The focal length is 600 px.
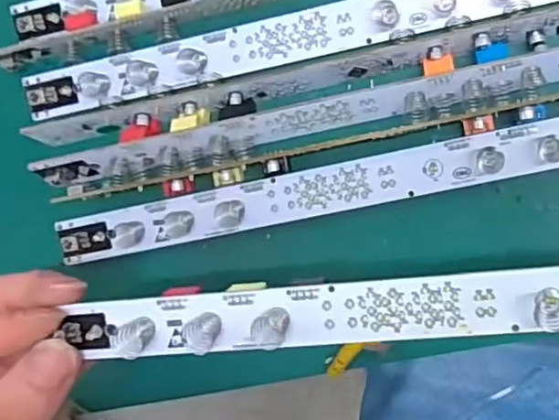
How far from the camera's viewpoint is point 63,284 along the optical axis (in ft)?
0.796

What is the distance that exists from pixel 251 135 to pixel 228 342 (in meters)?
0.095

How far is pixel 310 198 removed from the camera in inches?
10.80

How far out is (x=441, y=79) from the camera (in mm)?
240

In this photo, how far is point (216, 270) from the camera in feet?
1.019

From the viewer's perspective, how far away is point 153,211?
0.299 m

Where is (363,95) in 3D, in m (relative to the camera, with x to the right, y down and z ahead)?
(0.038, -0.050, 0.257)

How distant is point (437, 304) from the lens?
19.9 centimetres

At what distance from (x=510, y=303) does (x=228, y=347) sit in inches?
3.89

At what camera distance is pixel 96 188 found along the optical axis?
30.6 cm

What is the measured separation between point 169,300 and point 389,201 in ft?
0.321

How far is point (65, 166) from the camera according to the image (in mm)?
312

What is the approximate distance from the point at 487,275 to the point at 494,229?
7.1cm

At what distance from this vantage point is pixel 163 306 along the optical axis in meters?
0.231

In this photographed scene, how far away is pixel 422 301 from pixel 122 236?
0.525ft

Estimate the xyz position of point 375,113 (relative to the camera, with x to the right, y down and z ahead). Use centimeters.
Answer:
(4.4, -4.3, 26.2)

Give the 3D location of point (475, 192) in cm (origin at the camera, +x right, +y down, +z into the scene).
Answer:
(8.7, -0.8, 25.6)
